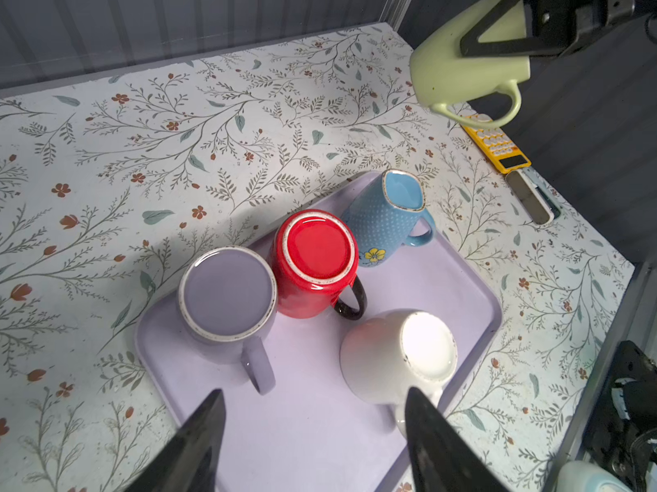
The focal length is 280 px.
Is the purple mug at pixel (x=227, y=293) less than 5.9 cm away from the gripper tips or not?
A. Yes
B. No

B. No

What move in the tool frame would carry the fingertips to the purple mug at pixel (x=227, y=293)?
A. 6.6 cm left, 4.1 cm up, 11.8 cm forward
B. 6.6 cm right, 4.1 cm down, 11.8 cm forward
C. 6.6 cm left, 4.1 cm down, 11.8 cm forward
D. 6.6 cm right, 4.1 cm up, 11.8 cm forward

C. 6.6 cm left, 4.1 cm down, 11.8 cm forward

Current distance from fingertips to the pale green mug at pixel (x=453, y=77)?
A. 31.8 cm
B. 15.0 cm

A. 31.8 cm

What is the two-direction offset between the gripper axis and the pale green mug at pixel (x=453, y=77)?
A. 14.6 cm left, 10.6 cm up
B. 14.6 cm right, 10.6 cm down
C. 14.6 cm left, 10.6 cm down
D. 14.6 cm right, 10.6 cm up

D. 14.6 cm right, 10.6 cm up

